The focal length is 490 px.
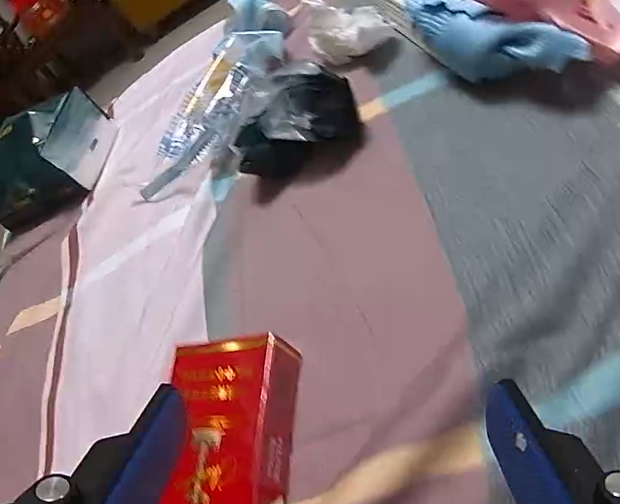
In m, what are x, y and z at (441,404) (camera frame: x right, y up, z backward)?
(0.046, -0.054, -0.161)

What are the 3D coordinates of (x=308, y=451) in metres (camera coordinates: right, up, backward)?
(-0.002, -0.080, -0.183)

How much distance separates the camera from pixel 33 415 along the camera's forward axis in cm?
28.8

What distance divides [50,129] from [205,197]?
0.204m

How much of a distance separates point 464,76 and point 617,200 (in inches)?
4.54

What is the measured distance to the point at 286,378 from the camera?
197 mm

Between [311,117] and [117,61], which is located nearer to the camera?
[311,117]

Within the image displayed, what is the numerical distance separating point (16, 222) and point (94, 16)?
200.1 centimetres

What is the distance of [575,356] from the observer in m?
0.148

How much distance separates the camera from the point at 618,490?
63 mm

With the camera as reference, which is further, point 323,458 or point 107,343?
point 107,343

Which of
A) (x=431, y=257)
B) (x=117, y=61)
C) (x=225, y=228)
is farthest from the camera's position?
(x=117, y=61)

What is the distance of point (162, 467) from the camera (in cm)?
9.7

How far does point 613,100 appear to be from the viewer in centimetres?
19.8

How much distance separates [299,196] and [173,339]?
0.344 feet

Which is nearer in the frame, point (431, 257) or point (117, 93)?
point (431, 257)

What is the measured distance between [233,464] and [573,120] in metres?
0.217

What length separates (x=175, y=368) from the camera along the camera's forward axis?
213 mm

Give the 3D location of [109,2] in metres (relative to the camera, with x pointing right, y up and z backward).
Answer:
(-0.971, 1.183, -1.954)

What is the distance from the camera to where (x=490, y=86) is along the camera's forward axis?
24.5 centimetres

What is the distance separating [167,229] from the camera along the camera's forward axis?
0.314m

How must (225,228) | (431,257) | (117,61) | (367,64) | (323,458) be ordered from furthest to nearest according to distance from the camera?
(117,61)
(367,64)
(225,228)
(431,257)
(323,458)

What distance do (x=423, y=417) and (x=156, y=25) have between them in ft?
7.900
